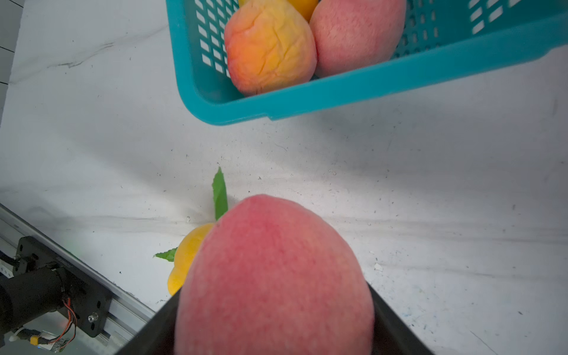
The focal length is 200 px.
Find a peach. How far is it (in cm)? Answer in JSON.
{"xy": [245, 285], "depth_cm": 6.2}
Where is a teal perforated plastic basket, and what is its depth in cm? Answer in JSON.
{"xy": [500, 40], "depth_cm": 9.8}
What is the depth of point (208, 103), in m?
0.139
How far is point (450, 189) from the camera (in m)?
0.193
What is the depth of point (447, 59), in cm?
10.3
